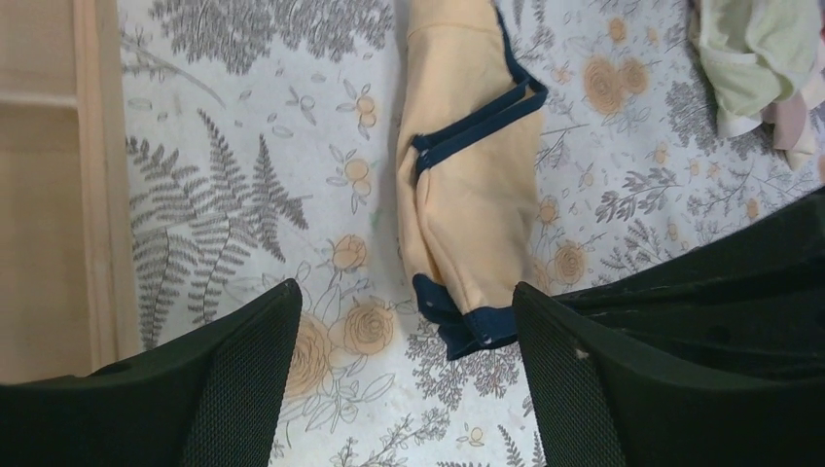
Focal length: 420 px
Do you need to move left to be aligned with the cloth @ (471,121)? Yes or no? No.
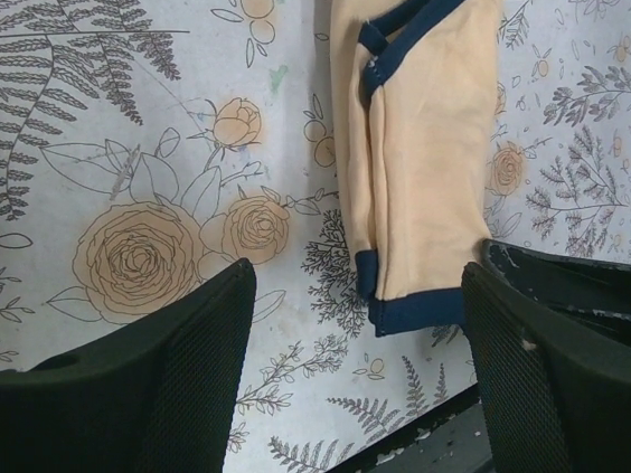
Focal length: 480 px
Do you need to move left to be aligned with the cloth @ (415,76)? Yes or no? No.
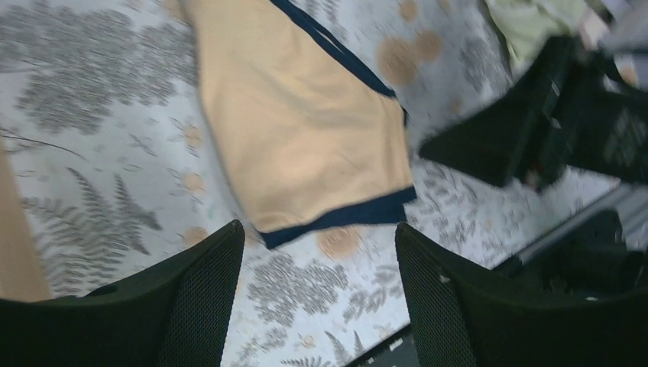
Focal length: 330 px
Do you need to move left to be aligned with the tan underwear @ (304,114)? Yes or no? Yes.
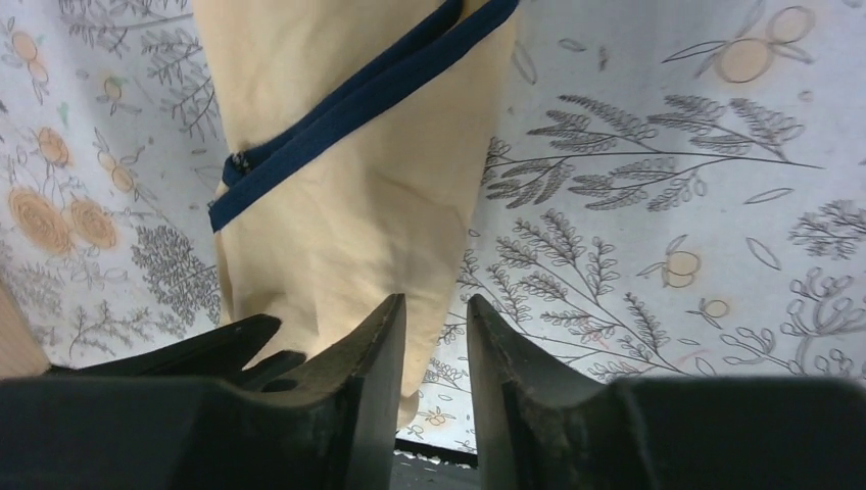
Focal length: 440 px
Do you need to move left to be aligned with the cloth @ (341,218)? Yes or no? Yes.
